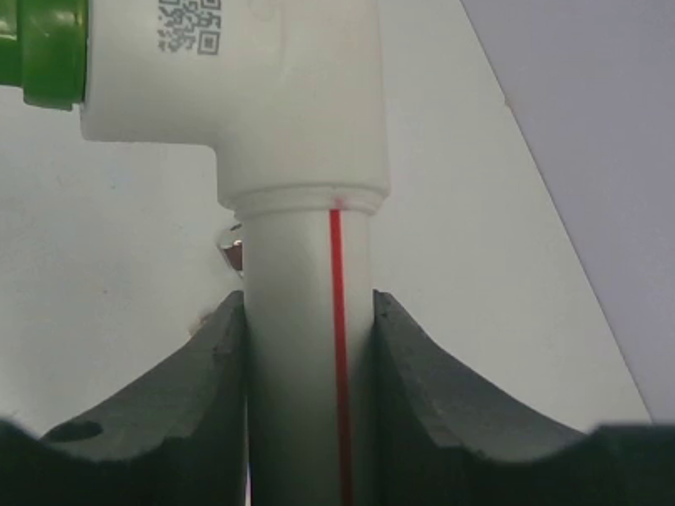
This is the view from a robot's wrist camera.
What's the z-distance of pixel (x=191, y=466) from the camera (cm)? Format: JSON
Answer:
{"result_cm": 6.8}
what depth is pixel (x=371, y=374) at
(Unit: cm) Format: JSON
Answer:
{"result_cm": 12.1}
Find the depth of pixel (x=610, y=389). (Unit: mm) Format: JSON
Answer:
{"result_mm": 698}
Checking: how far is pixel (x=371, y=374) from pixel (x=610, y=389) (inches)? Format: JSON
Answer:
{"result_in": 25.7}
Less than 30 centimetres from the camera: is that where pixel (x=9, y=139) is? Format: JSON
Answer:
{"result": false}
